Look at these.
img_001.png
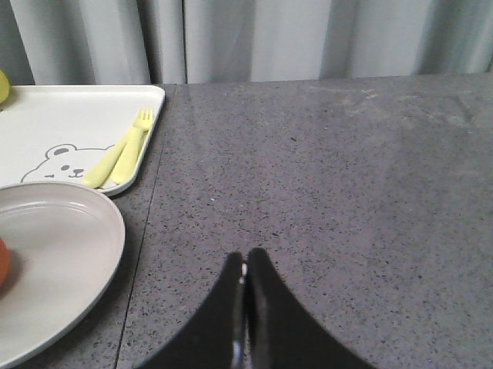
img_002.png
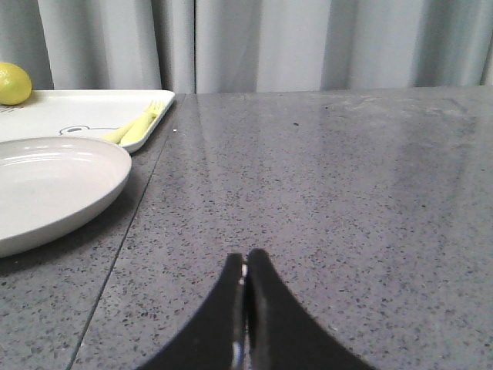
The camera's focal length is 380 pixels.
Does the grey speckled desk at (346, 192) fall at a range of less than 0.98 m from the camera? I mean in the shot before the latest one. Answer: Yes
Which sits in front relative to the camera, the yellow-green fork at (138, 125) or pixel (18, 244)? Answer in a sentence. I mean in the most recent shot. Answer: Between the yellow-green fork at (138, 125) and pixel (18, 244), the one that comes first in depth is pixel (18, 244).
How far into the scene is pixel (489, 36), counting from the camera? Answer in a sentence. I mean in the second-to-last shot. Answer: From the look of it, pixel (489, 36) is 0.643 m from the camera.
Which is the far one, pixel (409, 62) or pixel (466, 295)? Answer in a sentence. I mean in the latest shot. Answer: Comparing pixel (466, 295) and pixel (409, 62), the more distant object is pixel (409, 62).
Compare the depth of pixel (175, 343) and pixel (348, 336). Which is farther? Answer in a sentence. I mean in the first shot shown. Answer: Between pixel (175, 343) and pixel (348, 336), the object deeper in the scene is pixel (348, 336).
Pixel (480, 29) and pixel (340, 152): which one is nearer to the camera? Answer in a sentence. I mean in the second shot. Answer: Of pixel (340, 152) and pixel (480, 29), the one nearer the lens is pixel (340, 152).
